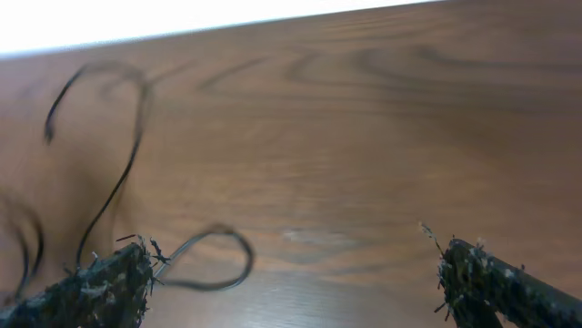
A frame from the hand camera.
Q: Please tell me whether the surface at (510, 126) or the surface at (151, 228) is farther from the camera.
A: The surface at (151, 228).
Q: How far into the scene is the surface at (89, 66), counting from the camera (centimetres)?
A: ~52.4cm.
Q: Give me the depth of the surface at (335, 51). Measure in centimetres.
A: ~39.6cm.
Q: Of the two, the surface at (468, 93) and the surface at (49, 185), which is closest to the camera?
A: The surface at (468, 93).
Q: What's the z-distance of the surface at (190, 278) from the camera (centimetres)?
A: ~36.6cm.
